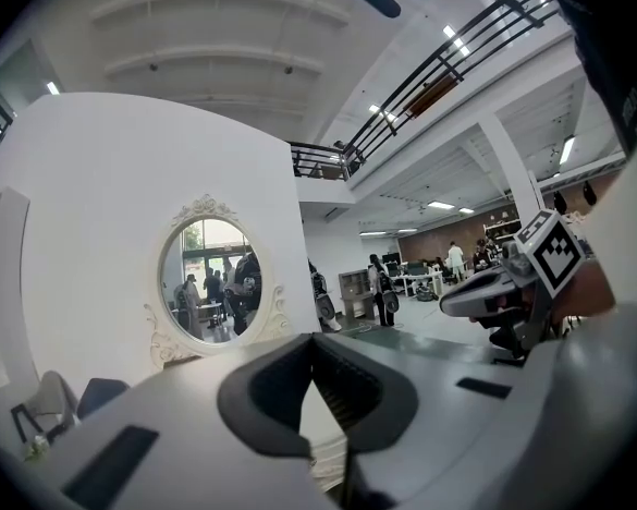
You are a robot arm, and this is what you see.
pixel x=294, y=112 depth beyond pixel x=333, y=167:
0.5 meters
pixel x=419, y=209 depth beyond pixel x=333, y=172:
1.2 meters
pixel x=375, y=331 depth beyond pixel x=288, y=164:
1.7 meters
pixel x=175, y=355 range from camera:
0.5 meters
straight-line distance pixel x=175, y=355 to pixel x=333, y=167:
3.6 meters
